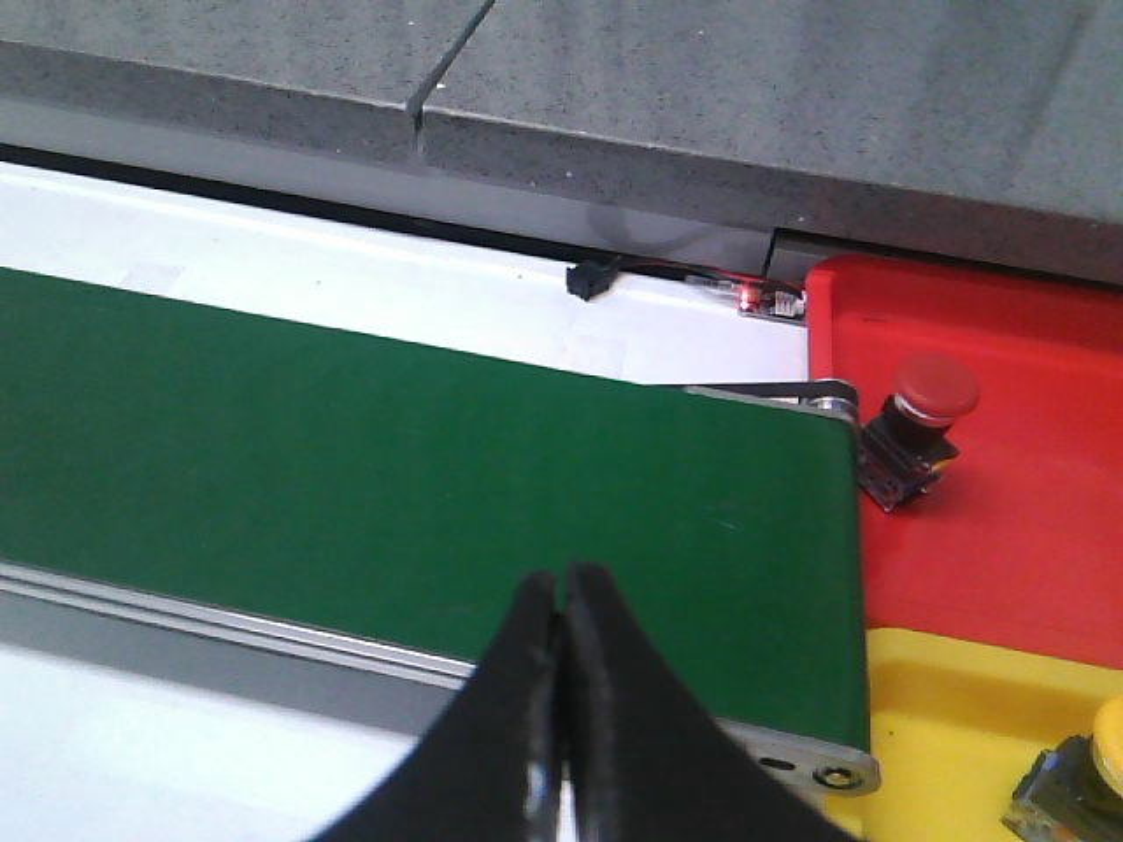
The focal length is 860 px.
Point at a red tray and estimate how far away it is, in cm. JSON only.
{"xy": [1002, 546], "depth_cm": 42.6}
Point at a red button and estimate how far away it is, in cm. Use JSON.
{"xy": [927, 406], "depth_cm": 38.7}
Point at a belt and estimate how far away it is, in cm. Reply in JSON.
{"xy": [404, 474], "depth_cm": 35.0}
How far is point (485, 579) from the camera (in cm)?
31.8
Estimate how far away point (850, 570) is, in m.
0.33
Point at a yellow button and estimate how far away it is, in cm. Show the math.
Location: (1102, 756)
Endpoints: (1107, 702), (1107, 783)
Span in pixels = 783 − 702 = 81 px
True span ≈ 2.6 cm
Distance = focal length × true span ÷ span in pixels = 860 × 2.6 ÷ 81 = 27.6 cm
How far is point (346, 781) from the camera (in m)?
0.33
